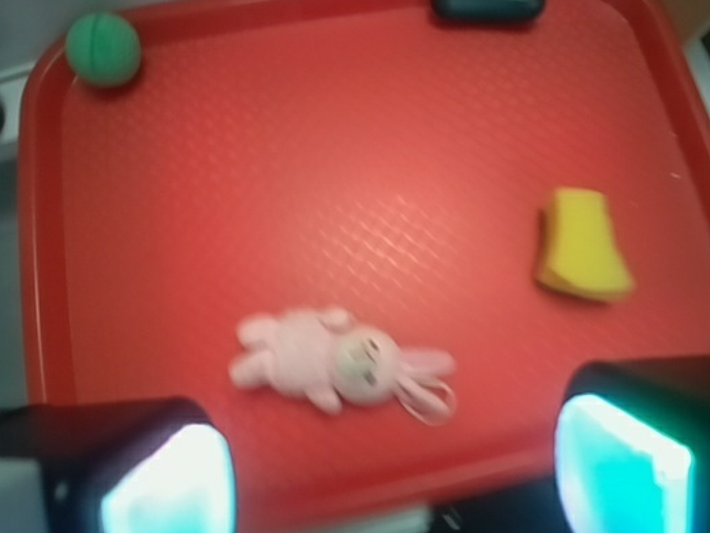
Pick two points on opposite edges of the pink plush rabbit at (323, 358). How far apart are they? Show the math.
Real size ≈ 10.9 cm
Endpoints: (242, 343), (440, 380)
Size in pixels = √((440 − 242)² + (380 − 343)²) = 201 px
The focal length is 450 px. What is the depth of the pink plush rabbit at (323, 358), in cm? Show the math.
Depth = focal length × real size / size in pixels = 450 × 10.9 / 201 = 24.4 cm
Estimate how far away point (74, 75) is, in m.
0.267
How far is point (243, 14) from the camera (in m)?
0.277
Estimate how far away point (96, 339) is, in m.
0.240
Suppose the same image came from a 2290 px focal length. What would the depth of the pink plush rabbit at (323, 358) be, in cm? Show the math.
Depth = focal length × real size / size in pixels = 2290 × 10.9 / 201 = 124.2 cm
